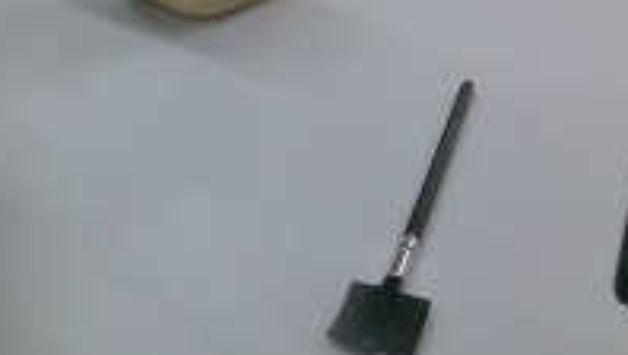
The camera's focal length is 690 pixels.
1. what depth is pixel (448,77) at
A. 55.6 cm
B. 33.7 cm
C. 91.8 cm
B.
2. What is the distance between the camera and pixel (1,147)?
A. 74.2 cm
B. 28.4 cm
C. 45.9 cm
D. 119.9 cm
B.
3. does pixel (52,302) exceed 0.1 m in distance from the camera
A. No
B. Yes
B.
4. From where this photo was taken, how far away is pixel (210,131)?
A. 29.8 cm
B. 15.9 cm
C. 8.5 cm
A.
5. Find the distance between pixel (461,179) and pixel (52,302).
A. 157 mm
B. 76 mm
A.
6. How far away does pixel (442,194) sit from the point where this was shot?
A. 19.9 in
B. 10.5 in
B.
